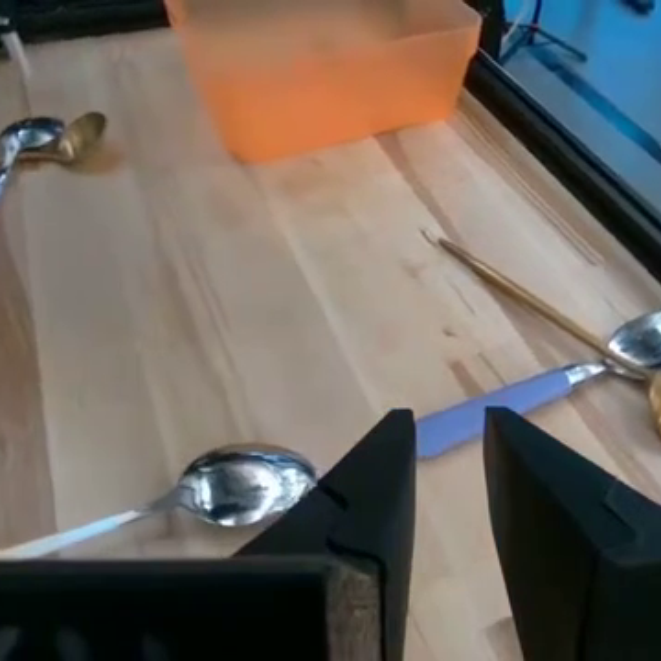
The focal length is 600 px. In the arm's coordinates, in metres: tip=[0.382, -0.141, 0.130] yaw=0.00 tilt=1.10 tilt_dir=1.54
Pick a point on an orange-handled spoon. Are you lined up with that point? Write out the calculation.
Orange-handled spoon: at (243, 485)
Spot straight below the gripper: (401, 645)
Offset right in the picture ~ -0.064 m
Offset up in the picture ~ 0.056 m
Picture right, in the arm's axes = (cos(yaw), sin(yaw)) = (cos(0.00), sin(0.00)) = (1.000, 0.000)
Picture up, in the arm's axes = (-sin(yaw), cos(yaw)) = (0.000, 1.000)
Move = offset right * picture right + offset up * picture up = -0.064 * (1.000, 0.000) + 0.056 * (0.000, 1.000) = (-0.064, 0.056) m
Target = tip + move = (0.382, -0.141) + (-0.064, 0.056) = (0.318, -0.085) m
Distance to move = sqrt((-0.064)**2 + 0.056**2) = 0.085 m
Lined up (within 0.02 m)? 0.085 >= 0.02, so no
